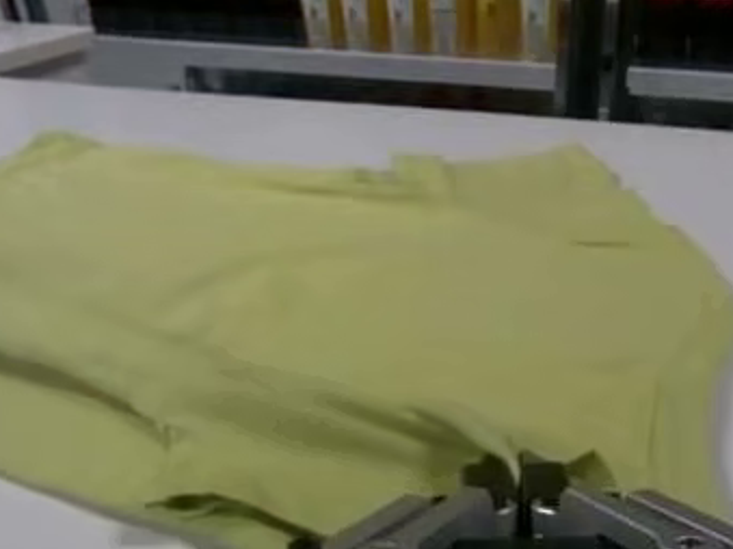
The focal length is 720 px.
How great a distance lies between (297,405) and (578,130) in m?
0.389

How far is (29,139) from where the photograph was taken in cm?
64.4

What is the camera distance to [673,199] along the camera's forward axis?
44.9 cm

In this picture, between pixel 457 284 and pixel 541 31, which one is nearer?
pixel 457 284

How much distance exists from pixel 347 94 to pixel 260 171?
913mm

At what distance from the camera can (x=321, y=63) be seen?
120.9 cm

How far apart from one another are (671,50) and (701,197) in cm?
65.4

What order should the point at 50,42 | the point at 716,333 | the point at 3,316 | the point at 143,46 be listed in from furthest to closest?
the point at 143,46
the point at 50,42
the point at 3,316
the point at 716,333

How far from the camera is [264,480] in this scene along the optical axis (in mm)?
277

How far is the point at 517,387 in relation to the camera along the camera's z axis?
29.9 cm

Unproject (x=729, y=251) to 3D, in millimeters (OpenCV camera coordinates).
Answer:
(208, -14, 385)

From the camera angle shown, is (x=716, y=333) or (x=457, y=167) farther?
(x=457, y=167)

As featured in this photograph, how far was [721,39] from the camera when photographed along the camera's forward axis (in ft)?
3.186

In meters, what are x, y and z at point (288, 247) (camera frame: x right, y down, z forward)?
(-0.043, -0.015, 0.431)

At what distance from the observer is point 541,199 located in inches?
18.17

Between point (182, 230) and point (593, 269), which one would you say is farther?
point (182, 230)

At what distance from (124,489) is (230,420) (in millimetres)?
44

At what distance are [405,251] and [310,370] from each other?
116 millimetres

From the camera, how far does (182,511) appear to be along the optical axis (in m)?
0.264

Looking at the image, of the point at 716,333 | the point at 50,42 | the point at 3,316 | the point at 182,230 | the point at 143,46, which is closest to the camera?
the point at 716,333

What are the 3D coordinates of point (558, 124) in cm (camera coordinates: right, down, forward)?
(16.1, -12.5, 58.8)

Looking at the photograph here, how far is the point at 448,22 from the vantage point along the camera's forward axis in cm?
111.6

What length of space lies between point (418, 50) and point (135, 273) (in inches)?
33.14
